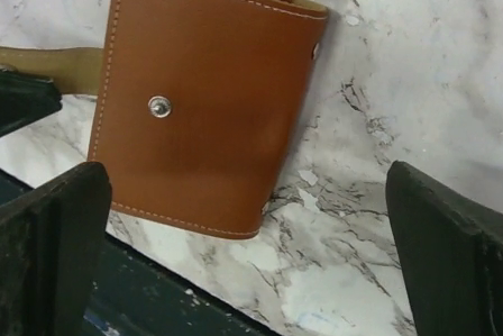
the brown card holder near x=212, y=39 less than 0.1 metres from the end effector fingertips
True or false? True.
